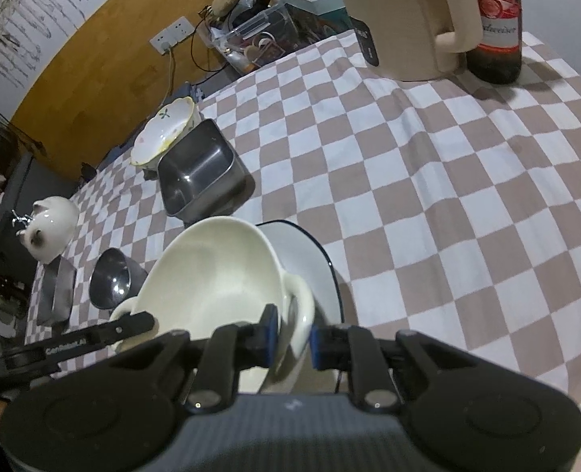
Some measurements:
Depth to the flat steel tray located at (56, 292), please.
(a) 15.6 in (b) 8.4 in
a
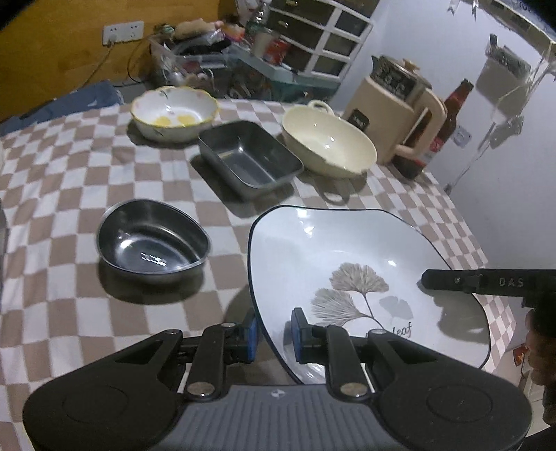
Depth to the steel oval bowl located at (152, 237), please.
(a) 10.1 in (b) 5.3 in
a
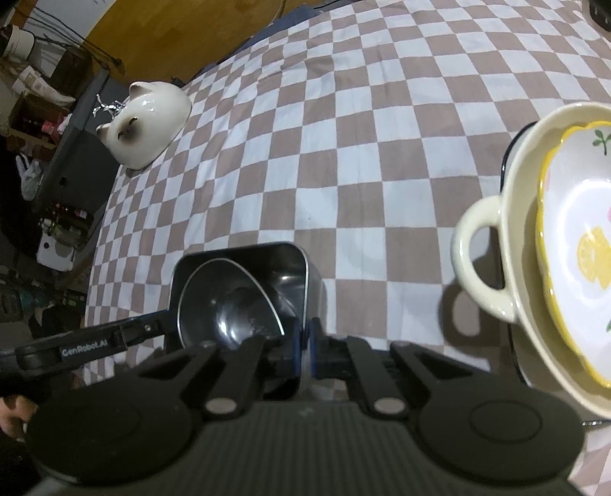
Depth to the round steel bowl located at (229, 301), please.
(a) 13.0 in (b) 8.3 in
b
